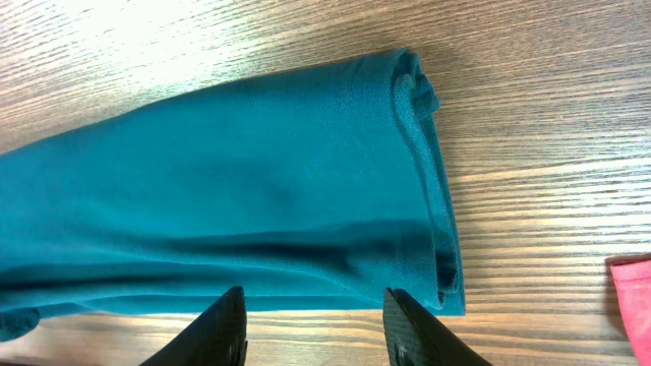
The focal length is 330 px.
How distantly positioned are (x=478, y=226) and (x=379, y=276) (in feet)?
0.22

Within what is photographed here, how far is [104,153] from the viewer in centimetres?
20.7

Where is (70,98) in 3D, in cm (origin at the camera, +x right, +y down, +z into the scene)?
(-17.9, -6.0, 23.2)

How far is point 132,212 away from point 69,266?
10.5 cm

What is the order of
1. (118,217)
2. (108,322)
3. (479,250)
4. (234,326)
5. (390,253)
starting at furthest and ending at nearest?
1. (108,322)
2. (118,217)
3. (479,250)
4. (390,253)
5. (234,326)

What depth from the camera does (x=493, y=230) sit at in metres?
0.20

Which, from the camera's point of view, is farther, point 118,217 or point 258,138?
point 118,217

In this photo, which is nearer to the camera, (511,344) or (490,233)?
(490,233)

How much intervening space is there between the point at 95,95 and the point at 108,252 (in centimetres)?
11.3

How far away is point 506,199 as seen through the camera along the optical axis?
0.19 metres

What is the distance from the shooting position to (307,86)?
0.15m

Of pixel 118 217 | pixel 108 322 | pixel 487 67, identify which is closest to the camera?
pixel 487 67

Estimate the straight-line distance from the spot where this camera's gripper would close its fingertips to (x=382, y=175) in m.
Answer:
0.09

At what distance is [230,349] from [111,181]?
0.602 feet

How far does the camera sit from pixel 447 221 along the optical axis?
172 mm

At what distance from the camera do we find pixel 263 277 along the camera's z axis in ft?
0.73

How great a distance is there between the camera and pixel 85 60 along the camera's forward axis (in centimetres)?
21.4

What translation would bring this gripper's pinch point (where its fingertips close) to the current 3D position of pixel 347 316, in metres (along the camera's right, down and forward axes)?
(0.020, 0.073, 0.167)

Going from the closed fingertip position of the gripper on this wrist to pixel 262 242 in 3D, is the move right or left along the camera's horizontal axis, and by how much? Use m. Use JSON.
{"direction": "left", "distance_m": 0.037}

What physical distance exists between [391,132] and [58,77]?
233 millimetres

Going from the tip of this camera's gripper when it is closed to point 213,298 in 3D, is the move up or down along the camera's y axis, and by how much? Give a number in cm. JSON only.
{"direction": "down", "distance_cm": 5.5}

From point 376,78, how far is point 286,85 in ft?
0.14

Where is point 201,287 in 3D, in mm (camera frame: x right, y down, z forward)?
(-88, 77, 240)

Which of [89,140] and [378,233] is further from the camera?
[89,140]

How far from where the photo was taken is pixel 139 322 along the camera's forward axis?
348 millimetres

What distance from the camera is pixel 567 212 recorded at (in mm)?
180

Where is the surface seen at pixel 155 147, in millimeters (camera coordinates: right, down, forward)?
(-99, -20, 194)
